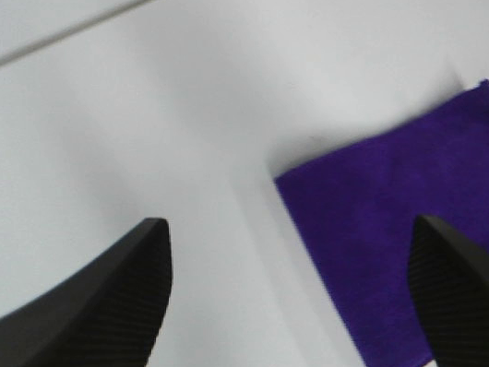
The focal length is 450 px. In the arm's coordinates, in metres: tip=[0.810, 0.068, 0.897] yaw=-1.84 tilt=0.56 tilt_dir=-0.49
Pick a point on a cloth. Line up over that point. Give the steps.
Cloth: pixel (472, 164)
Where the gripper would land: (246, 227)
Error right in the picture ≈ 0.156 m
Error up in the picture ≈ 0.045 m
Picture right, in the arm's axes = (cos(yaw), sin(yaw)) = (cos(-1.84), sin(-1.84)) = (-0.266, -0.964)
Picture up, in the arm's axes = (-sin(yaw), cos(yaw)) = (0.964, -0.266)
Move = error right × picture right + error up × picture up = 0.156 × (-0.266, -0.964) + 0.045 × (0.964, -0.266) = (0.002, -0.162) m
Goal = tip + move = (0.810, 0.068) + (0.002, -0.162) = (0.812, -0.094) m
Length of the move = √(0.002² + (-0.162)²) = 0.162 m
Already lined up (within 0.02 m)? 0.162 ≥ 0.02, so no
